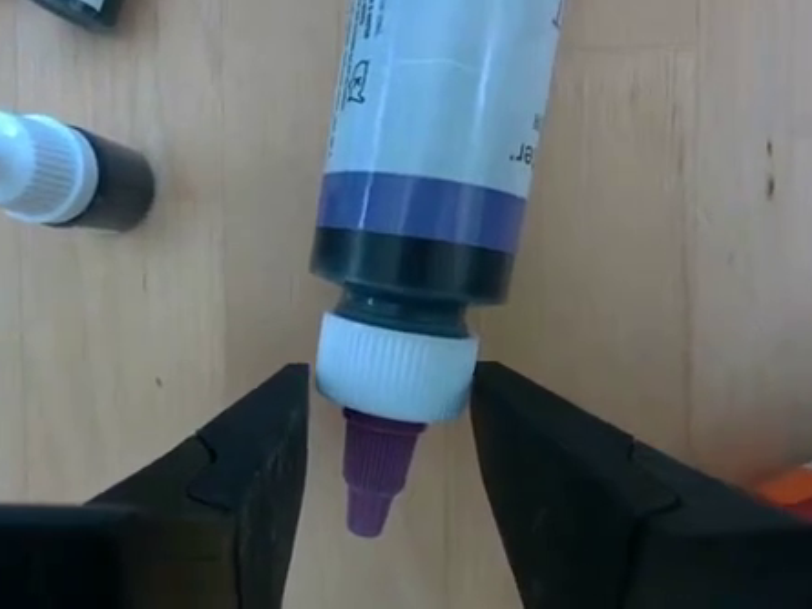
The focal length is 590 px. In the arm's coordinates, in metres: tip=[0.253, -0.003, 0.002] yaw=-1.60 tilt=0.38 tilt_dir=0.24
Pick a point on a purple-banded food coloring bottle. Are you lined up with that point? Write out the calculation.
Purple-banded food coloring bottle: pixel (455, 17)
Spot straight below the gripper: (375, 390)
Offset right in the image: about 0.012 m
Offset up in the image: about 0.056 m
Image right, in the arm's axes = (cos(yaw), sin(yaw)) = (cos(-1.60), sin(-1.60)) = (-0.029, -1.000)
Image up, in the arm's axes = (-sin(yaw), cos(yaw)) = (1.000, -0.029)
Move = offset right * image right + offset up * image up = 0.012 * (-0.029, -1.000) + 0.056 * (1.000, -0.029) = (0.056, -0.014) m
New position = tip + move = (0.253, -0.003) + (0.056, -0.014) = (0.309, -0.017) m
Length of the move = sqrt(0.056^2 + (-0.014)^2) = 0.058 m
Lined up (within 0.02 m)? 0.058 >= 0.02, so no
